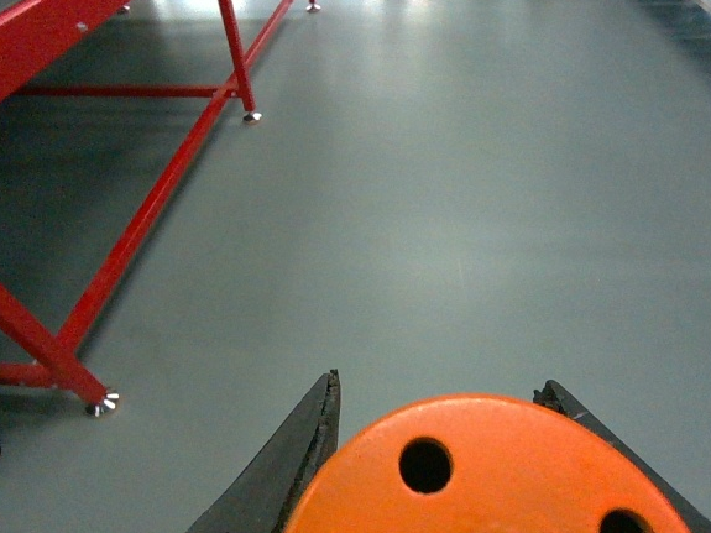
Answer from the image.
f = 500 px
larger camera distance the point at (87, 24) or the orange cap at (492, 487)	point at (87, 24)
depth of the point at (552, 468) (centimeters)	6.1
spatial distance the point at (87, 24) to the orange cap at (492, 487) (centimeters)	128.0
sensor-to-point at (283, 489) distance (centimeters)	6.9
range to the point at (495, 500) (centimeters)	6.0
